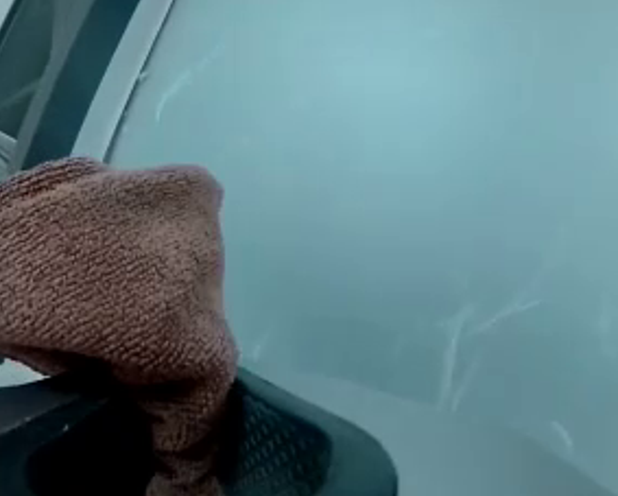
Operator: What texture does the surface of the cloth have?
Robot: It has a nubby, ribbed texture with many small ridges.
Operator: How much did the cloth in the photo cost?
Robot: Can't tell from a photo.
Operator: What's the distance from my viewpoint to the cloth near (94,267)? Round it.
Robot: I'd say 6 cm.
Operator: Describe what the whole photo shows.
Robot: A bunched-up, brownish cloth is at the left, above a dark, rounded part at the bottom edge. Behind it is a broad, smooth, pale blue-green surface with some light streaks, and a pale strip and darker areas are at the upper left.
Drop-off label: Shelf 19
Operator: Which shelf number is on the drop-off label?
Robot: The label says shelf 19.
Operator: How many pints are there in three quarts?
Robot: There are six pints in three quarts.
